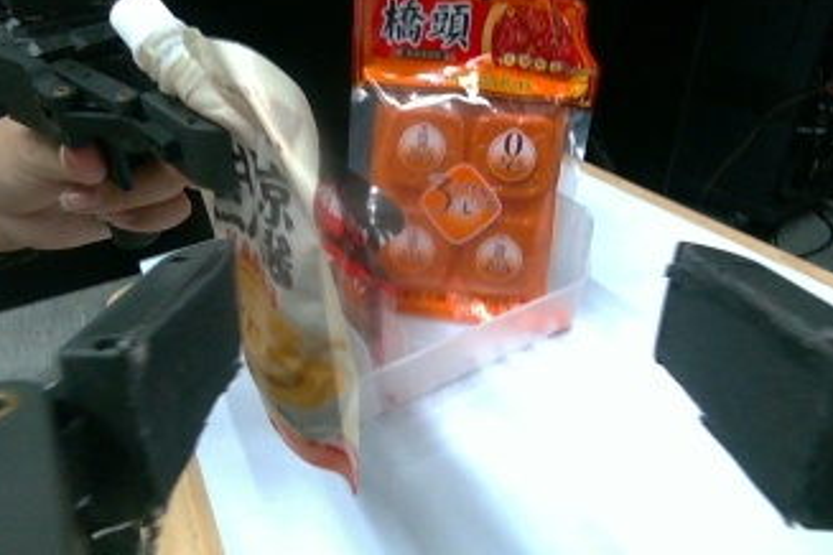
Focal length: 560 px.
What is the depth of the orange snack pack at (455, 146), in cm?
43.2
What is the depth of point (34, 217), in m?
0.270
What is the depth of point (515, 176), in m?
0.417
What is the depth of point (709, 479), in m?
0.317
